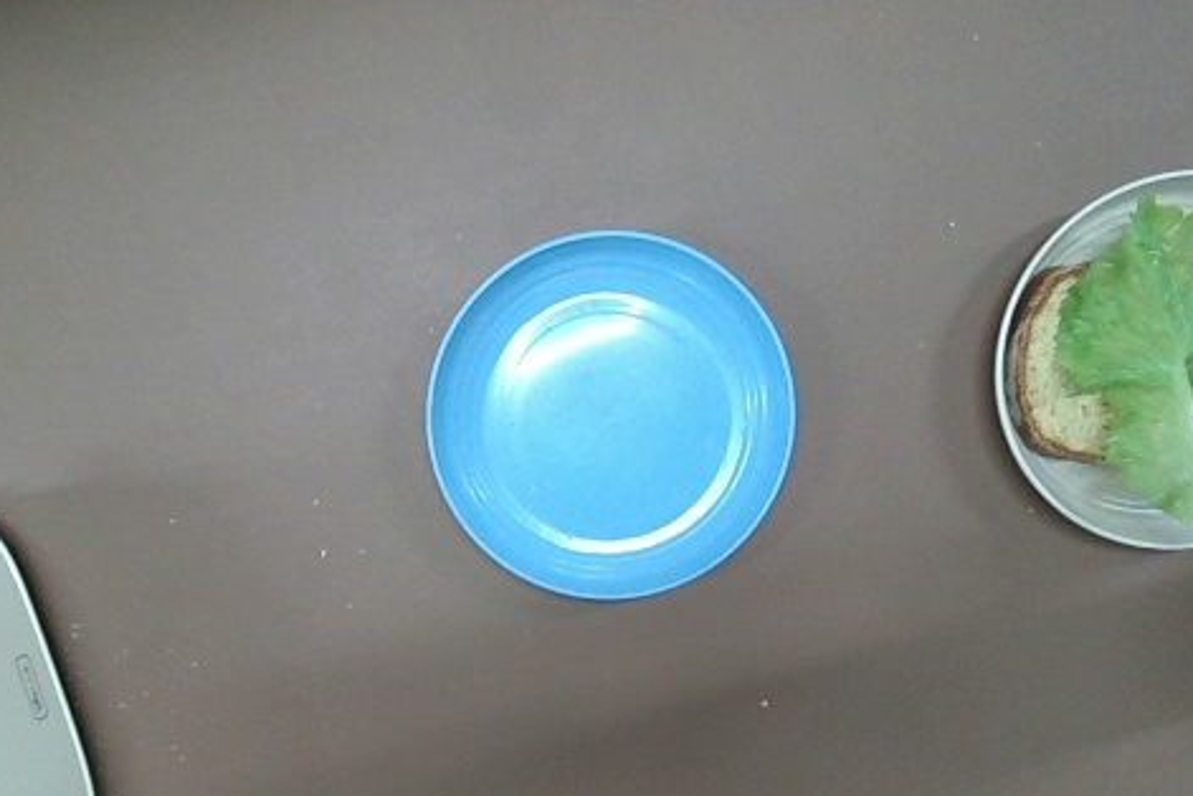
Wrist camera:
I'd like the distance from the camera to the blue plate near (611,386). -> approx. 54.7 cm
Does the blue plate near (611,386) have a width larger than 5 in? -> yes
